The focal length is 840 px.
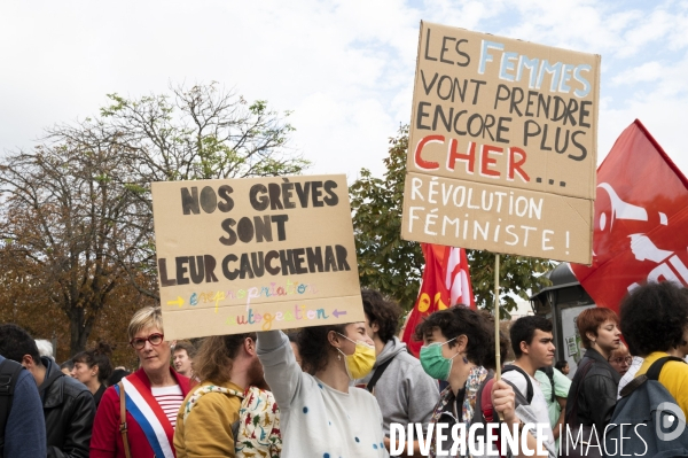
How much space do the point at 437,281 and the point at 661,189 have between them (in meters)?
3.16

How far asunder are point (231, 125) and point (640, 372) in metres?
21.9

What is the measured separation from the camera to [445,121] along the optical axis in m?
3.89

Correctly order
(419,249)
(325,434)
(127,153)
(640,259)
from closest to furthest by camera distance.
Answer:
1. (325,434)
2. (640,259)
3. (419,249)
4. (127,153)

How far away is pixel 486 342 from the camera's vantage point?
15.4 feet

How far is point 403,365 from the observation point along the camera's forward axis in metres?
5.19

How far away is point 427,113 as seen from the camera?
12.6 ft

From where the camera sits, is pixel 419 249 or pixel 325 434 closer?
pixel 325 434

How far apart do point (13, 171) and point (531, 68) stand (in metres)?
25.2

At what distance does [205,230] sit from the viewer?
140 inches

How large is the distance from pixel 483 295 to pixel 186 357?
11015mm

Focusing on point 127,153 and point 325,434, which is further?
point 127,153

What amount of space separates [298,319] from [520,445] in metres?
1.17

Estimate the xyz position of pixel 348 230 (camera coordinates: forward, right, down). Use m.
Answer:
(3.70, 0.02, 0.01)

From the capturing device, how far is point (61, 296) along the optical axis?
1065 inches

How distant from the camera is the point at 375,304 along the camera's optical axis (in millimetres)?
5344

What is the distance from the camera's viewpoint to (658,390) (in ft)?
11.9

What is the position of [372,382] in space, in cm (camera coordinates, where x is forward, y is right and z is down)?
(513, 17, 93)

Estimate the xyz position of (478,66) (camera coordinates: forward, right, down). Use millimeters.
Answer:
(3961, 632, -764)

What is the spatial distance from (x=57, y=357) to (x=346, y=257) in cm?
3262

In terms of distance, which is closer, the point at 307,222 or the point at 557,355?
the point at 307,222

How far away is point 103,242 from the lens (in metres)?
26.0

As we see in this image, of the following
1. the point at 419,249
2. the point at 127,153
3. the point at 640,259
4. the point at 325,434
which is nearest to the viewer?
the point at 325,434
